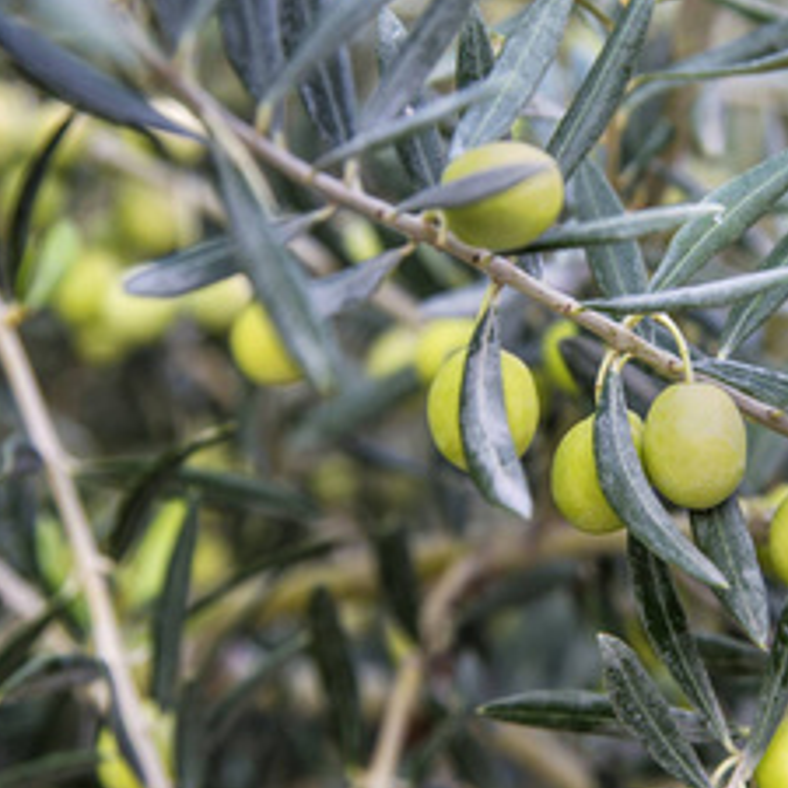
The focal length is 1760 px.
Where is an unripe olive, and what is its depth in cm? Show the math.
Location: (695, 446)
Endpoints: (688, 383), (702, 506)
Size in the image = √((702 − 688)² + (506 − 383)²) = 124 px
Actual size ≈ 2.1 cm
Distance = focal length × actual size / size in the image = 1760 × 2.1 / 124 = 29.8 cm
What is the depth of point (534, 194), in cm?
27.7
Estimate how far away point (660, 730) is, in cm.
31.6
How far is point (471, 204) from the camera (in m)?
0.275
